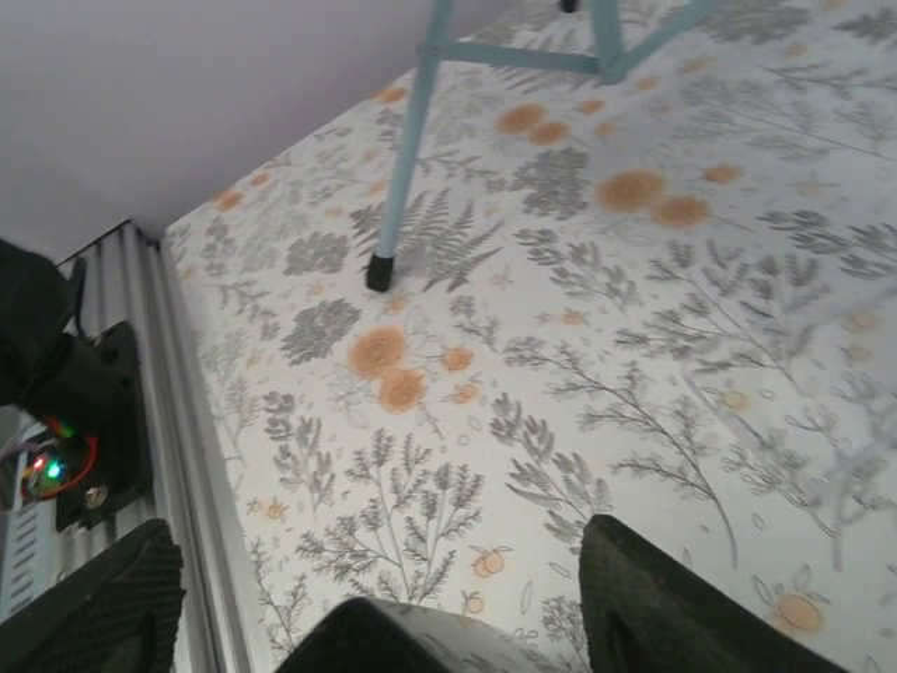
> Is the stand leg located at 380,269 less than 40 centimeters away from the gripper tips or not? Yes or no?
Yes
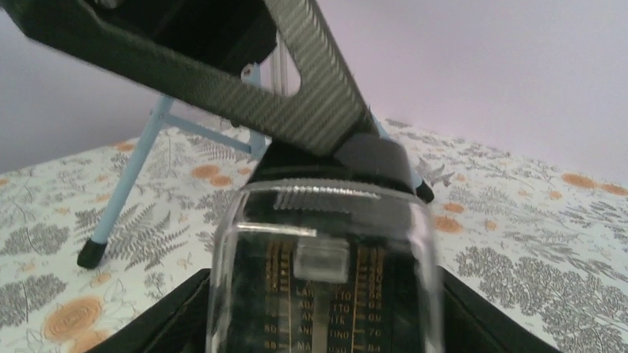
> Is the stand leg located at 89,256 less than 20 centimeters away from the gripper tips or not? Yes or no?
No
